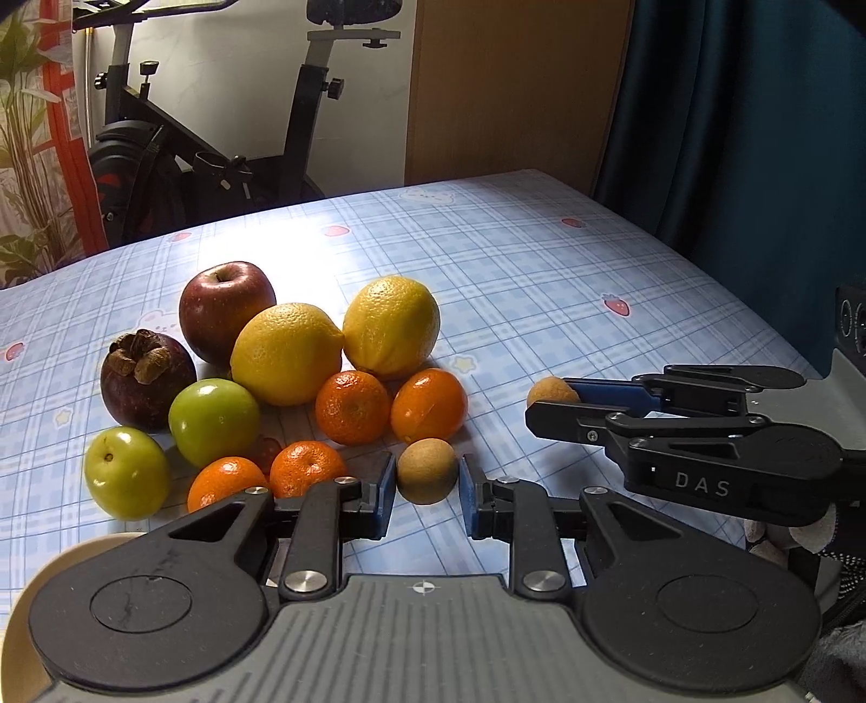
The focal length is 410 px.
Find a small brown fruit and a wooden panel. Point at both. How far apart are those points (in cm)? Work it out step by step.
Small brown fruit: pixel (426, 471), depth ≈ 13.5 cm
Wooden panel: pixel (514, 92), depth ≈ 48.7 cm
Offset across the image ≈ 46.1 cm
Depth offset = 48.7 - 13.5 = 35.2 cm
Total distance = √(offset across the image² + depth offset²) = √(46.1² + 35.2²) = 58.0 cm
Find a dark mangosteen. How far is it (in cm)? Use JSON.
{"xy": [146, 382], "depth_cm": 16.7}
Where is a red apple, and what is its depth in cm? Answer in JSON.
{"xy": [226, 311], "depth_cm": 20.8}
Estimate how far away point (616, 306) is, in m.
0.318
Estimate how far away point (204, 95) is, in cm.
91.7
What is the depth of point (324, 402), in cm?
19.2
